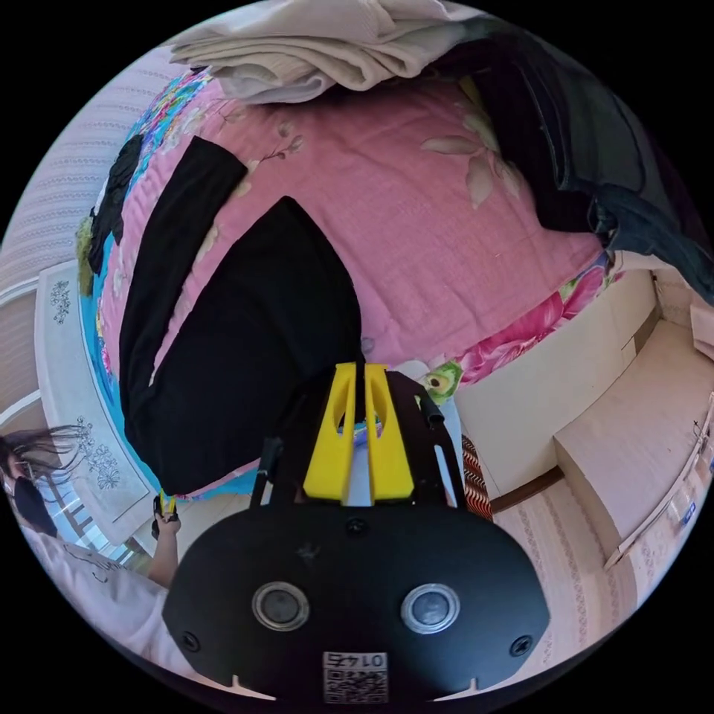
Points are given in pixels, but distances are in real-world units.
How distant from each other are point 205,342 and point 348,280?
0.255m

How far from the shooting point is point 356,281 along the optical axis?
0.227 m

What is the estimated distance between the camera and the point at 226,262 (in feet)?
0.796

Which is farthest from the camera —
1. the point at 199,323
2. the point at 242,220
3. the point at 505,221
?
the point at 199,323

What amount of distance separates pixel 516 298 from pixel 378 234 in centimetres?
17.8

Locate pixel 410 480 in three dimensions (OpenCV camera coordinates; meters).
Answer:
(0.017, 0.037, 0.061)

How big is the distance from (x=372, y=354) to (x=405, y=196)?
18.9cm

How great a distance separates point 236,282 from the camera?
0.807 ft

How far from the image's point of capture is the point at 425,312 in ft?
0.732

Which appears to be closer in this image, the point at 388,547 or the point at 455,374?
the point at 388,547

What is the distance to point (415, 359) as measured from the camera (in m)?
0.251

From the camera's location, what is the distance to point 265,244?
0.223 m

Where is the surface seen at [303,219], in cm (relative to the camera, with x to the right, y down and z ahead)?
(-6.5, -17.6, 20.8)

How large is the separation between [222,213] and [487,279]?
0.381m

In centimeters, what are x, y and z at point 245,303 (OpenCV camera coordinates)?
(-15.5, -8.6, 25.4)

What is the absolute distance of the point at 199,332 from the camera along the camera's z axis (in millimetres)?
288

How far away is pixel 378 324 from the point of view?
24.0 centimetres

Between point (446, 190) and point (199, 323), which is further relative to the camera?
point (199, 323)

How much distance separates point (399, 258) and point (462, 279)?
0.073 metres

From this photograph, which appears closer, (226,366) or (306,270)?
(306,270)

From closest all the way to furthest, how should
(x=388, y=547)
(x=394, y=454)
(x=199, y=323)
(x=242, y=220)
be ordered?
(x=388, y=547) → (x=394, y=454) → (x=242, y=220) → (x=199, y=323)

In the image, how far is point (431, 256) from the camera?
0.199m

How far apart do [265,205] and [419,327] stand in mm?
257
